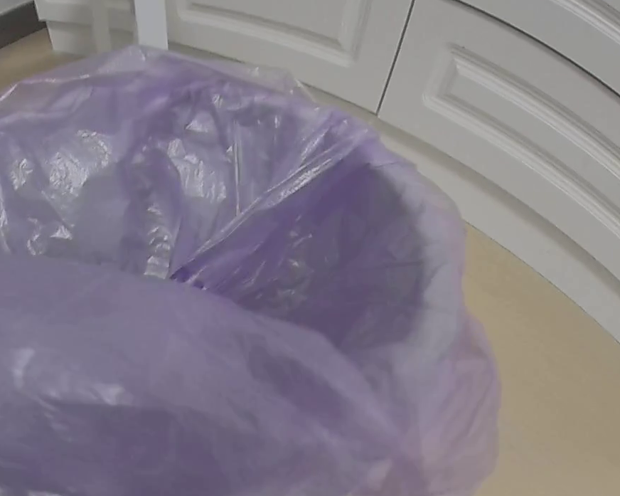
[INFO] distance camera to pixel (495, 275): 0.512 meters
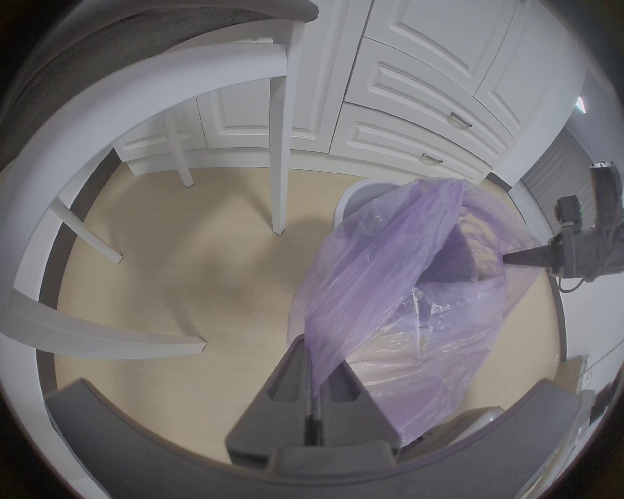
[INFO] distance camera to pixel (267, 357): 0.300 meters
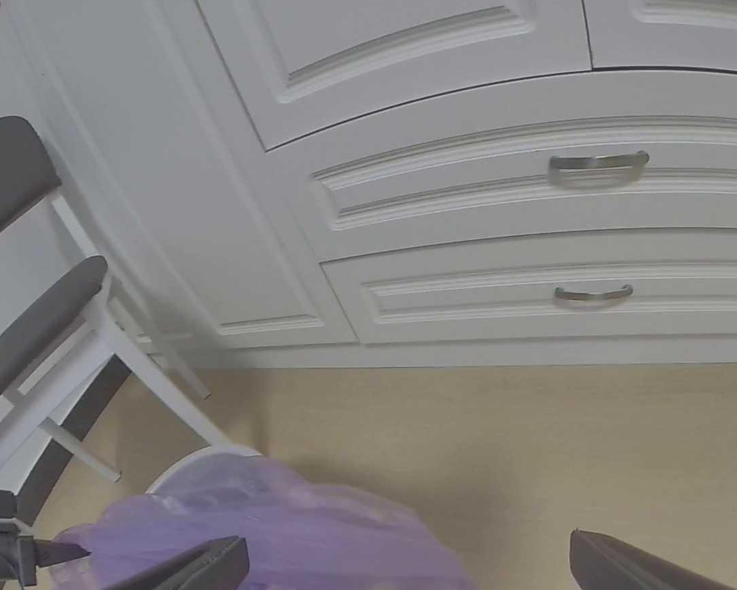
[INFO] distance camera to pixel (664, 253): 0.361 meters
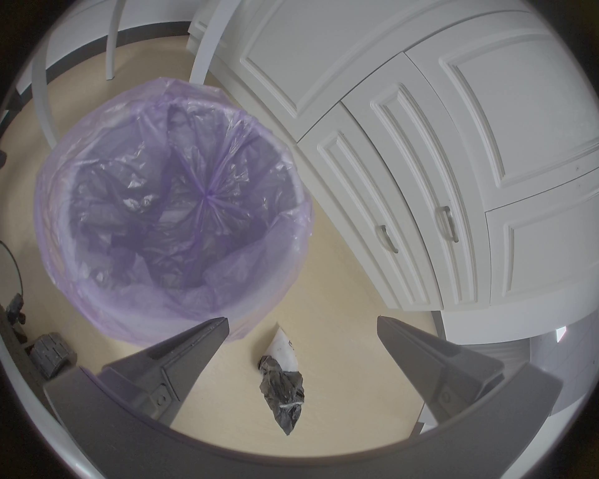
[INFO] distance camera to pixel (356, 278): 0.589 meters
